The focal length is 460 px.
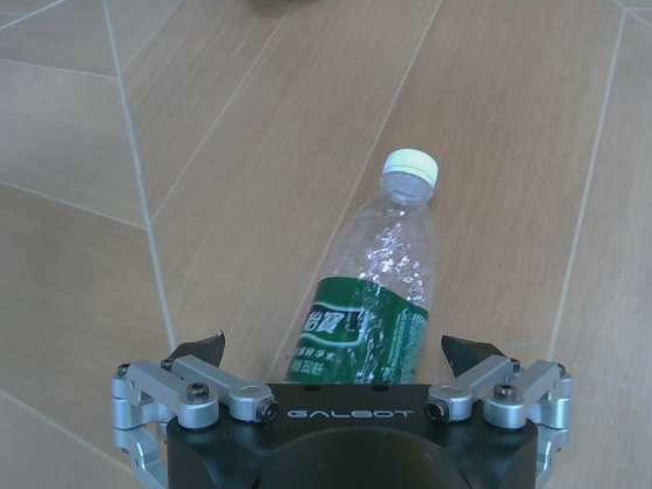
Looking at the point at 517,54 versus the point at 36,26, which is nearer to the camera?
the point at 517,54

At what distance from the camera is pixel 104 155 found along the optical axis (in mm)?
393

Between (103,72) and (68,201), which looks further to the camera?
(103,72)

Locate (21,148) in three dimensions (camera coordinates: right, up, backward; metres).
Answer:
(-0.289, 0.091, -0.422)

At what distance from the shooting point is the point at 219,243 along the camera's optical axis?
322 mm

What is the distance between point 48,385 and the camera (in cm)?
29.3

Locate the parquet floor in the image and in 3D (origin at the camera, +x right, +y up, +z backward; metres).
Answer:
(61, 224), at (-0.214, 0.016, -0.362)

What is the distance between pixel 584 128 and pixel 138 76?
15.28 inches

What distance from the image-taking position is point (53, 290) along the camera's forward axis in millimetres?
331

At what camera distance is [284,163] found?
1.138 feet

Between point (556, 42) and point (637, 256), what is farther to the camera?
point (556, 42)

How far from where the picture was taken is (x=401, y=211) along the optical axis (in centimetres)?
25.6

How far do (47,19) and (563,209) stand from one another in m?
0.595

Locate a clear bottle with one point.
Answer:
(373, 289)

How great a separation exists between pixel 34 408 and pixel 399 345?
0.779 ft

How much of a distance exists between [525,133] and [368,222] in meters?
0.146

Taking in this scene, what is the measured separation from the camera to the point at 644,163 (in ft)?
0.950

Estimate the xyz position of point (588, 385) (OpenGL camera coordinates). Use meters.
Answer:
(0.133, -0.072, -0.237)

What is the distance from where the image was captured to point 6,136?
0.437m
